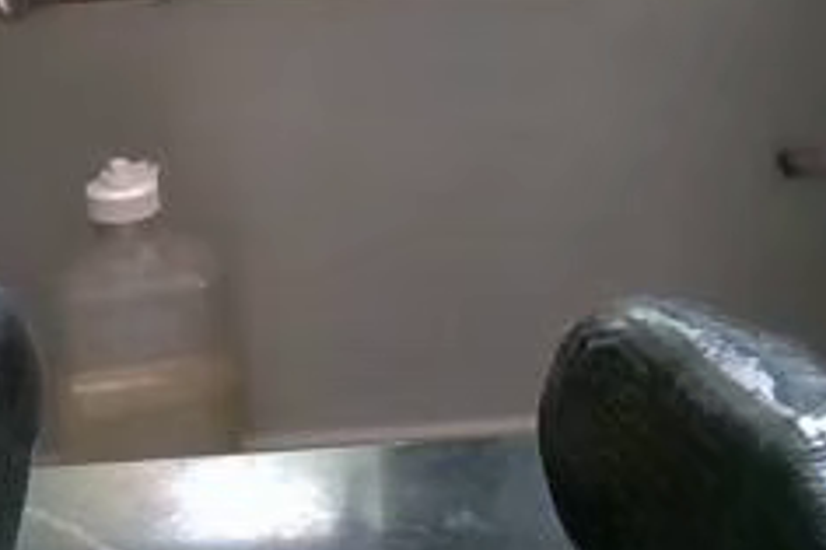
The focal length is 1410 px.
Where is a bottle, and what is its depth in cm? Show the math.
Location: (141, 373)
Edge pixels: (57, 314), (224, 301)
Apparent span = sqrt((224 - 57)^2 + (314 - 301)^2) = 168 px
True span ≈ 7.0 cm
Depth = focal length * true span / apparent span = 1410 * 7.0 / 168 = 58.8 cm
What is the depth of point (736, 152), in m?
0.602
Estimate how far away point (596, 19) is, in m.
0.584
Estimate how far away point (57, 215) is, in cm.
62.6
